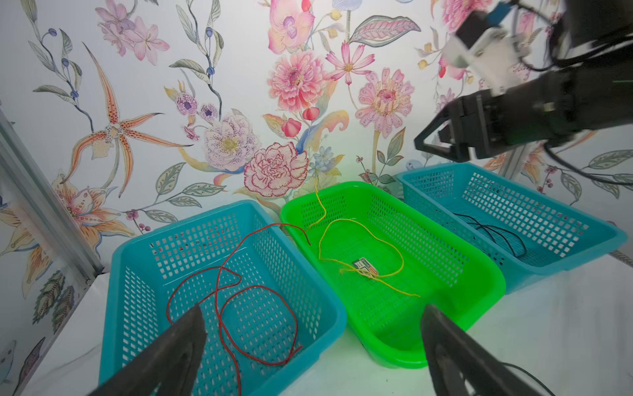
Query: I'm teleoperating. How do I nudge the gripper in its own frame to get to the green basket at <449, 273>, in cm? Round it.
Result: Right 25 centimetres, then down 22 centimetres, then forward 24 centimetres
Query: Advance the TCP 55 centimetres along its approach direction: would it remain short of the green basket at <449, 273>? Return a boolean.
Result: False
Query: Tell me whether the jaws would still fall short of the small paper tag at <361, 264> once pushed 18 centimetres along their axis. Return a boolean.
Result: True
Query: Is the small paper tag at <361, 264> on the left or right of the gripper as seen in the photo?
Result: Right
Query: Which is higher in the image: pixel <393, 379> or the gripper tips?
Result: The gripper tips
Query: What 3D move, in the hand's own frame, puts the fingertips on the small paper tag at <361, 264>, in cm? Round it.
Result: Right 10 centimetres, then down 25 centimetres, then forward 30 centimetres
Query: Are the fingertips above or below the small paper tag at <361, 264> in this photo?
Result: Below
